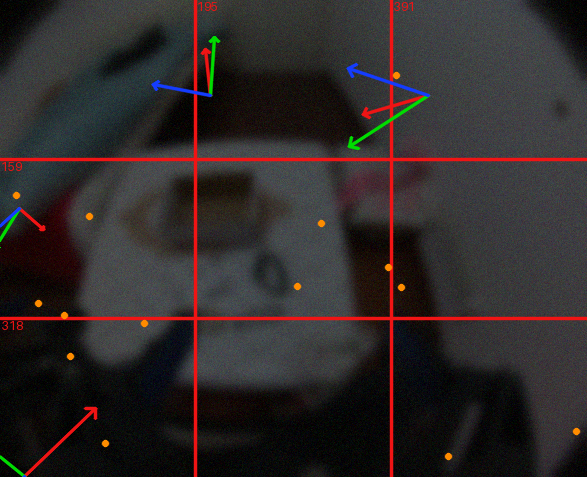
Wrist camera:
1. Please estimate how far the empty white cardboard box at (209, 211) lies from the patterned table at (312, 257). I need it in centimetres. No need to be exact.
Straight line: 23 cm.
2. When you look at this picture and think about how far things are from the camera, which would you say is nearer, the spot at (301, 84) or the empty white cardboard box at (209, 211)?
Pretty sure it's the empty white cardboard box at (209, 211).
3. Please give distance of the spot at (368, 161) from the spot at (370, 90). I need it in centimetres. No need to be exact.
Roughly 63 cm.
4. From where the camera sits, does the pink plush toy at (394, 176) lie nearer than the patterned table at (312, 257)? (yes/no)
no
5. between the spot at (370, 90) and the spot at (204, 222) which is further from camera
I'd go with the spot at (370, 90).
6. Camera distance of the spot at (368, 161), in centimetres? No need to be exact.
90 cm, roughly.
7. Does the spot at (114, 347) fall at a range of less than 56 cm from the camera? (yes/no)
yes
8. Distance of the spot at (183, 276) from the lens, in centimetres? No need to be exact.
Close to 38 cm.
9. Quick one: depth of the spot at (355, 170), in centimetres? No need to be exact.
Close to 87 cm.
